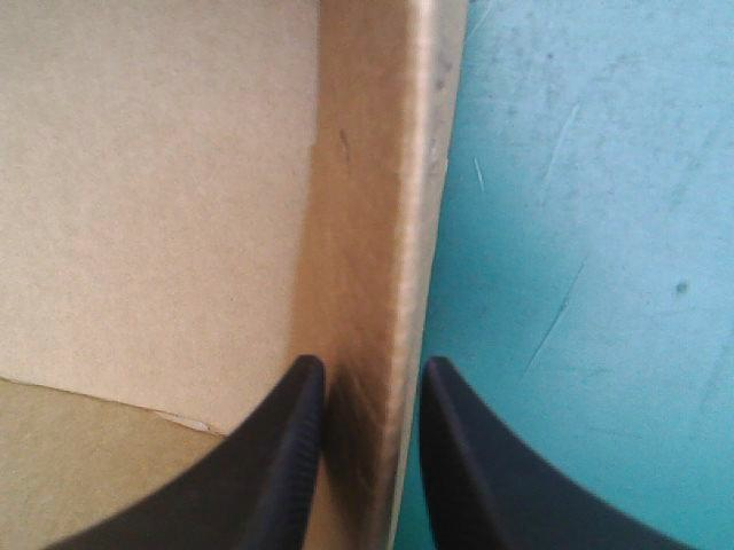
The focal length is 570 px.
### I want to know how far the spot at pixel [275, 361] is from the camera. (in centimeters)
20.6 cm

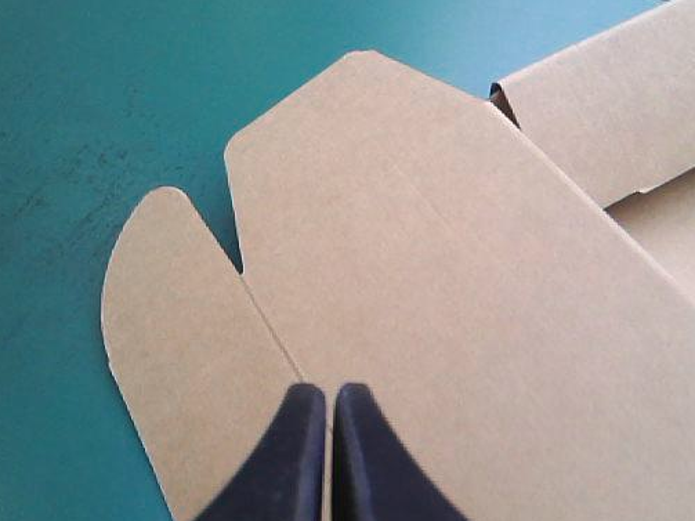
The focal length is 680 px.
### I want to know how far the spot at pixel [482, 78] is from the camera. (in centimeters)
56.7 cm

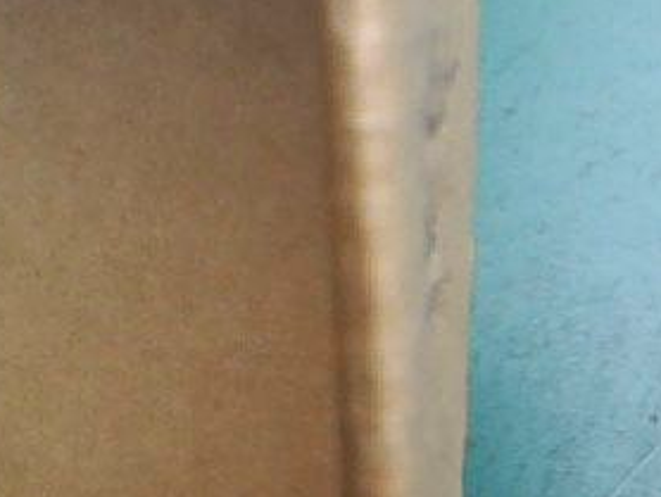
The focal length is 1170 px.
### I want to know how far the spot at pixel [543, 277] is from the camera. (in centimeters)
34.9 cm

